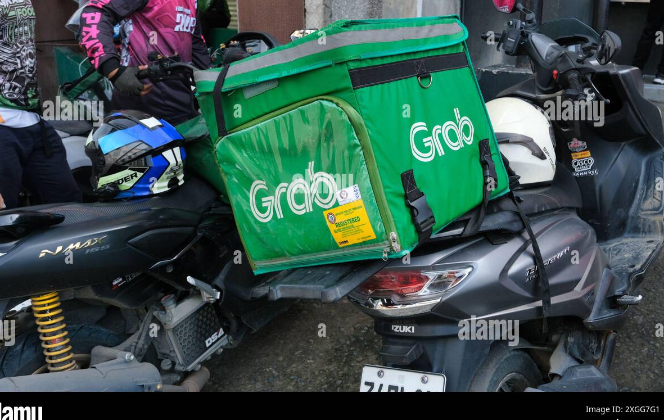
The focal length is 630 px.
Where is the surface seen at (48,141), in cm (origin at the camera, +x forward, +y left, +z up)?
(326, 147, 35)

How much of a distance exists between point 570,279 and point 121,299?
5.76 ft

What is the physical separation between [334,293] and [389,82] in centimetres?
65

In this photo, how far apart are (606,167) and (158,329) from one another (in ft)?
7.65

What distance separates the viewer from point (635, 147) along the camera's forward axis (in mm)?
3278

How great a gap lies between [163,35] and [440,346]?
2.26 m

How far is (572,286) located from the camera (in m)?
2.40

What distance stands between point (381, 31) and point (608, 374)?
1.84m

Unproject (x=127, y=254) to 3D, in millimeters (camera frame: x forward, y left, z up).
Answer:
(2395, 776, -169)

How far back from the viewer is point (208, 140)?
8.83 ft

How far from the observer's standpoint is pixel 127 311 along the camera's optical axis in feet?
8.90

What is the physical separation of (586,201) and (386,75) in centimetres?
184

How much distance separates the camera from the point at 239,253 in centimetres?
280

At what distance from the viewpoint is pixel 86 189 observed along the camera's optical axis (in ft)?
11.9

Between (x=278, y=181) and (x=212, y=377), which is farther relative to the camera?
(x=212, y=377)

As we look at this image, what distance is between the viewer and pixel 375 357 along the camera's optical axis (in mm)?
3288

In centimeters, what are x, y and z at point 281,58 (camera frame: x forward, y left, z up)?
(194, 15, 46)

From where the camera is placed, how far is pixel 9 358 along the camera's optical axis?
2.34m

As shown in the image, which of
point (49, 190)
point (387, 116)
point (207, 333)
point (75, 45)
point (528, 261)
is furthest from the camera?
point (75, 45)

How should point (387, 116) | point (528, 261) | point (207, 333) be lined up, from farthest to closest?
point (207, 333)
point (528, 261)
point (387, 116)

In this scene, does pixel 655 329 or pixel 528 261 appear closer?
pixel 528 261

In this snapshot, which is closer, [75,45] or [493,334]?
[493,334]

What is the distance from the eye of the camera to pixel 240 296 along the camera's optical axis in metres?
2.75
